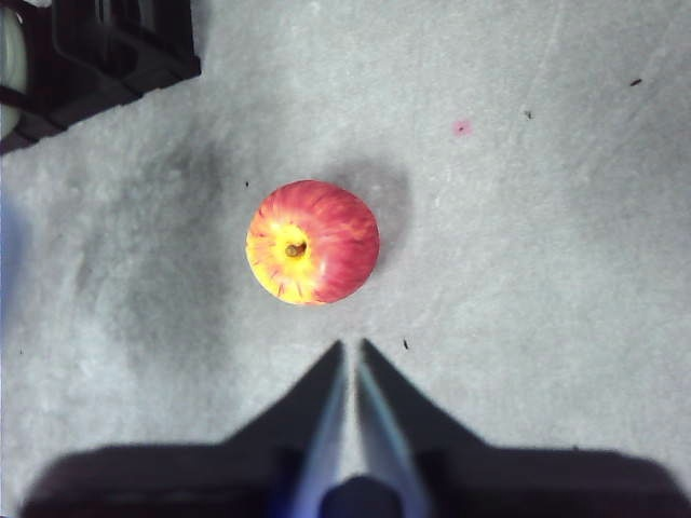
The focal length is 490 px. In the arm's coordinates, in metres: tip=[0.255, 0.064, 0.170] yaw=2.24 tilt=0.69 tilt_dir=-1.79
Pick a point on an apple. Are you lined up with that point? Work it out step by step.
Apple: pixel (313, 234)
Where the gripper would land if it went straight down: (481, 342)
Gap right in the image ≈ -0.072 m
Gap up in the image ≈ 0.054 m
Image right, in the arm's axes = (cos(yaw), sin(yaw)) = (cos(2.24), sin(2.24)) = (-0.620, 0.784)
Image up, in the arm's axes = (-sin(yaw), cos(yaw)) = (-0.784, -0.620)
Move = gap right × image right + gap up × image up = -0.072 × (-0.620, 0.784) + 0.054 × (-0.784, -0.620) = (0.002, -0.090) m
New position = tip + move = (0.255, 0.064) + (0.002, -0.090) = (0.257, -0.026) m
Distance to move = √(0.002² + (-0.090)²) = 0.090 m
Lined up (within 0.02 m)? 0.090 ≥ 0.02, so no
